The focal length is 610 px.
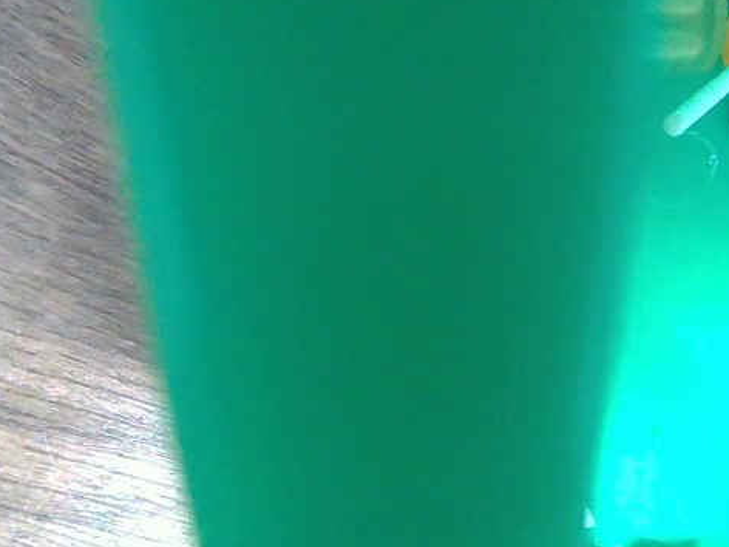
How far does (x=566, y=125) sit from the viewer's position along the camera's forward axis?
9.5cm

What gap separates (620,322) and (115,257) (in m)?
0.09

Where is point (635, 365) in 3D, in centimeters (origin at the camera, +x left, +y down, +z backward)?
(-5.1, 1.7, -11.1)

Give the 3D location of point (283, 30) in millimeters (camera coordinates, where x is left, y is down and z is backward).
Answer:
(11, -34, -84)

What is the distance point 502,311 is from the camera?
105 millimetres

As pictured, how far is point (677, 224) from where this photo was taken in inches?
4.06

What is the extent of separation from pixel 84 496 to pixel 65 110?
0.205 ft

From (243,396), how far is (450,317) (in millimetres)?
37

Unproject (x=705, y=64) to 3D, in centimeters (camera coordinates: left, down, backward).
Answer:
(-5.5, -3.4, -9.3)

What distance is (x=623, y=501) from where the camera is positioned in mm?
118

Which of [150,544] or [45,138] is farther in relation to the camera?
[150,544]

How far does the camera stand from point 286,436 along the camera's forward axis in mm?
105

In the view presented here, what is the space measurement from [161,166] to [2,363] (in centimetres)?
3.9

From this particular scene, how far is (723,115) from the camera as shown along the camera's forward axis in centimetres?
9.7

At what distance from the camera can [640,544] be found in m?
0.12

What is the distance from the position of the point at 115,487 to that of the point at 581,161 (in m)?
0.09

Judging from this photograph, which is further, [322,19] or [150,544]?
[150,544]

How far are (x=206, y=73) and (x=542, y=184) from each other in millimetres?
55

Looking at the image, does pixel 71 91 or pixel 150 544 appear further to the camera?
pixel 150 544

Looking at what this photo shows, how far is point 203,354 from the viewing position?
100 mm

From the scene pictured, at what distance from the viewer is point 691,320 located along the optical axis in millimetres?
110
